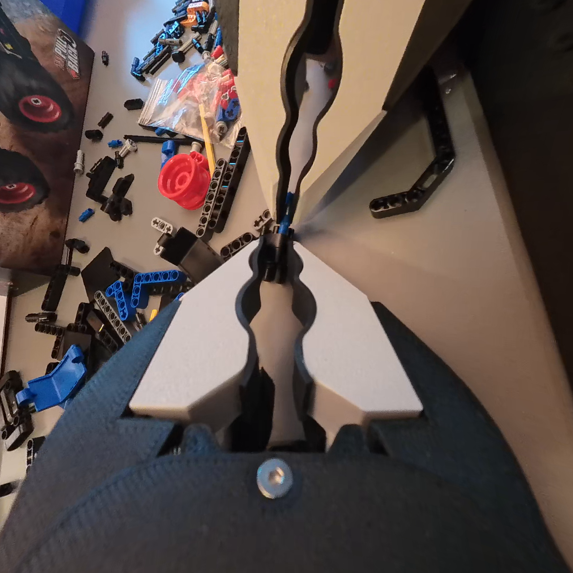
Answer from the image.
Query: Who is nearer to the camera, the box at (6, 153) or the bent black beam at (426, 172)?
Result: the bent black beam
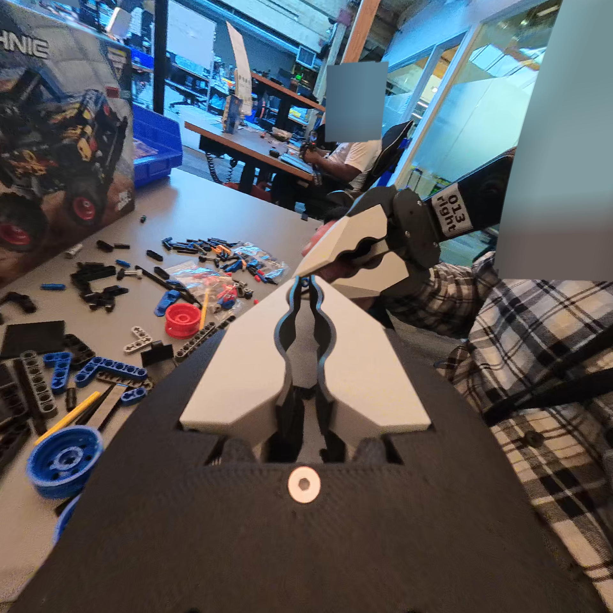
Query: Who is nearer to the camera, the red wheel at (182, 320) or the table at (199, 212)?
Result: the red wheel
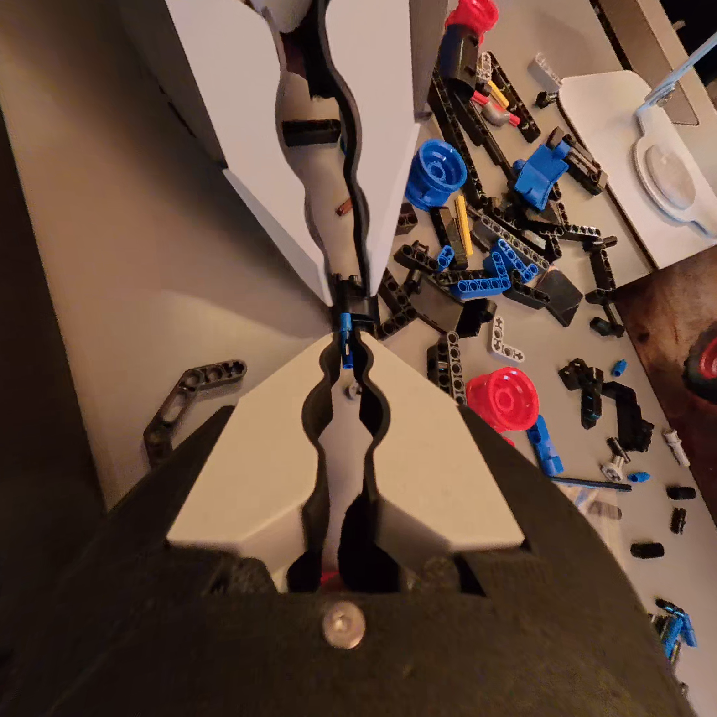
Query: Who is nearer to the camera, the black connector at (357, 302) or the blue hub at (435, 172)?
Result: the black connector
